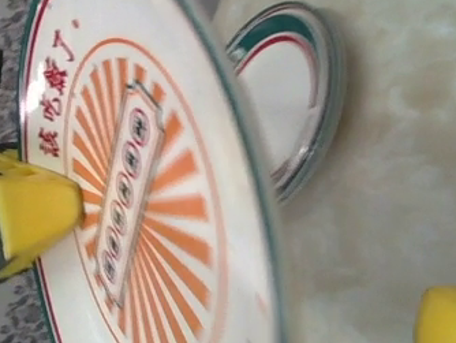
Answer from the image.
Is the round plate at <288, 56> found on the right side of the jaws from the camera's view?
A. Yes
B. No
A. Yes

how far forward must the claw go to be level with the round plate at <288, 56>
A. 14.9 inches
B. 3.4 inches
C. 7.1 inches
A. 14.9 inches

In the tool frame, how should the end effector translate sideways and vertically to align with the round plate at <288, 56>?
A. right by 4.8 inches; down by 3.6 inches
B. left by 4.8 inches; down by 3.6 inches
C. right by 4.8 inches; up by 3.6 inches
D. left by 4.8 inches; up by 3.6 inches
A. right by 4.8 inches; down by 3.6 inches

